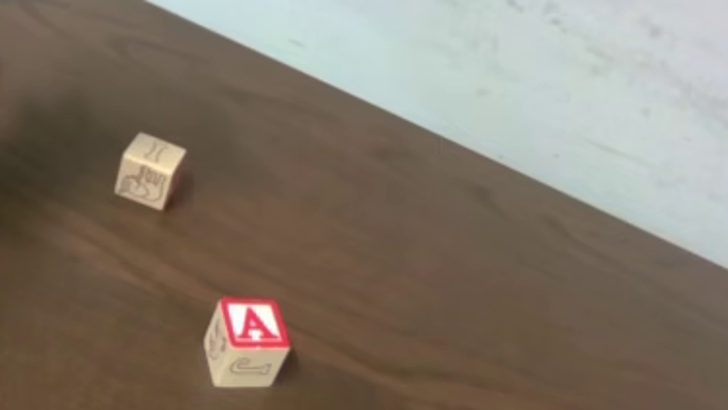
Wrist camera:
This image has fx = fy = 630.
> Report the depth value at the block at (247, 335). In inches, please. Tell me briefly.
The block at (247, 335) lies at roughly 11.3 inches from the camera.
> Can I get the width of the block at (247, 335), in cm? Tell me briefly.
A gripper closing on the block at (247, 335) needs an opening of about 4.1 centimetres.
